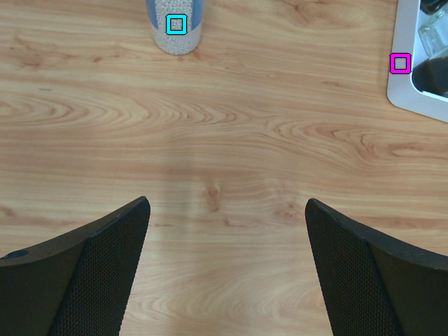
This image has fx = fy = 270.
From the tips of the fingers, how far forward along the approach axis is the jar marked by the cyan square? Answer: Around 8 inches.
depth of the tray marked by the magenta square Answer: Around 14 inches.
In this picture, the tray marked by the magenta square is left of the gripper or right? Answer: Right.
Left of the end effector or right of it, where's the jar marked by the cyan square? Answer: Left.
